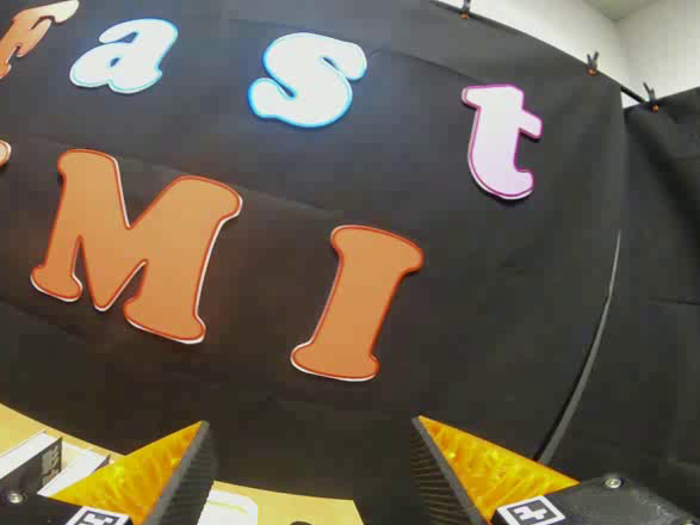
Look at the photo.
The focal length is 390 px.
How far into the scene is the point at (153, 426), counting from the camera? Use a full sentence. Answer: The distance between the lens and the point at (153, 426) is 62.3 cm.
Give the depth of the point at (113, 329) relative to the camera. Use a full sentence. Answer: Judging by eye, the point at (113, 329) is 59.4 cm from the camera.
What depth would a depth sensor at the camera report for the point at (617, 172)? Use a full sentence. Answer: The image puts the point at (617, 172) at a depth of 73.9 cm.
From the viewpoint of this shot, is the point at (186, 166) under 100 cm away? Write 1 for yes and 0 for no. Answer: 1
how far away is the point at (245, 208) from the camera in this shot
Use a full sentence. Answer: The distance between the lens and the point at (245, 208) is 61.8 cm.
The point at (342, 457) is how far from the camera? Tell me briefly. Answer: The point at (342, 457) sits 68.2 cm from the camera.
How far do you reckon the point at (617, 172) is from the point at (245, 208)? Use a full sentence. Answer: As the crow flies, the point at (617, 172) to the point at (245, 208) is 85.0 cm.
